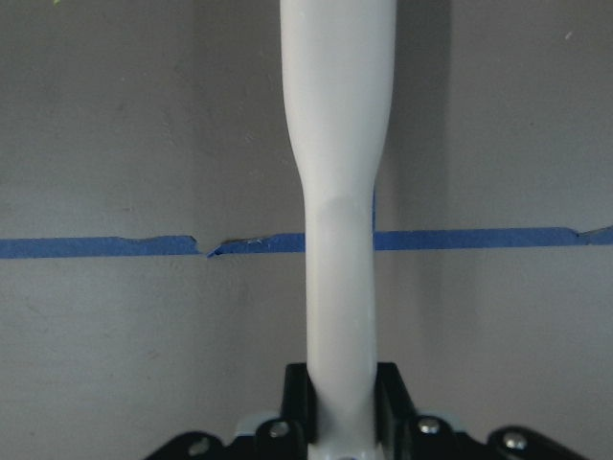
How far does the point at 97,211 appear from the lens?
0.702ft

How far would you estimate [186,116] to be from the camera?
0.204 m

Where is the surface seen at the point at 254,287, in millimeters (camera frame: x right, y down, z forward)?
(-29, 31, 225)

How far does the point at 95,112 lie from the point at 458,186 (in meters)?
0.174

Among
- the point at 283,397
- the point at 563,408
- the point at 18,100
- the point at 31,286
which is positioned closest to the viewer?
the point at 283,397

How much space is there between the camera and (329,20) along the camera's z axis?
0.149 m

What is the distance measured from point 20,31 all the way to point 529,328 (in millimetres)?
284

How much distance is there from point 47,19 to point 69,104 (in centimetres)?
3.7

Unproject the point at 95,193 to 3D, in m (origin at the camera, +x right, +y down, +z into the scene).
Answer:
(-0.104, -0.016, 0.212)

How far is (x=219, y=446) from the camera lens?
4.14 inches

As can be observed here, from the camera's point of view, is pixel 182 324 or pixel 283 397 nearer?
pixel 283 397

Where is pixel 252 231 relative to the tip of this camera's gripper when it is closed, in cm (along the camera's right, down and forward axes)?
(-4.0, -5.8, 5.8)

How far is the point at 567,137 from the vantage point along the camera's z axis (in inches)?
8.28

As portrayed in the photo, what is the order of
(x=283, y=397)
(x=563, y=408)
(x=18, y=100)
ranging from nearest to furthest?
1. (x=283, y=397)
2. (x=18, y=100)
3. (x=563, y=408)

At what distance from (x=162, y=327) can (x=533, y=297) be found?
0.193 m

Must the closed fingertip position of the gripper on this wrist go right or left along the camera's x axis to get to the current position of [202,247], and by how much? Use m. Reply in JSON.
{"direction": "left", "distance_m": 0.065}

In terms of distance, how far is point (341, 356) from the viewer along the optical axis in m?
0.140

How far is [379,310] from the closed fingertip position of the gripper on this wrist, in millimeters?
75

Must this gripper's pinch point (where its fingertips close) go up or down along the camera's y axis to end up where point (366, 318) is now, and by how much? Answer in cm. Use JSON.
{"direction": "up", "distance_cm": 3.0}

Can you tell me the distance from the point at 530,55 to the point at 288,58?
11.7cm

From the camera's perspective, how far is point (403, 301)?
228 mm

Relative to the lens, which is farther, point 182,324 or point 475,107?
point 182,324

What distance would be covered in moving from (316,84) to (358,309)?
7.6 cm

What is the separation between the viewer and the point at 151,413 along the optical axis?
9.48 inches

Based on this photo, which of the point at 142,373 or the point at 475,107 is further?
the point at 142,373

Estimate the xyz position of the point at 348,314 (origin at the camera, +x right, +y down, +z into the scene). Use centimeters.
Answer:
(1.1, 2.8, 14.1)

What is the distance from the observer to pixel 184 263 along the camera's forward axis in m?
0.221
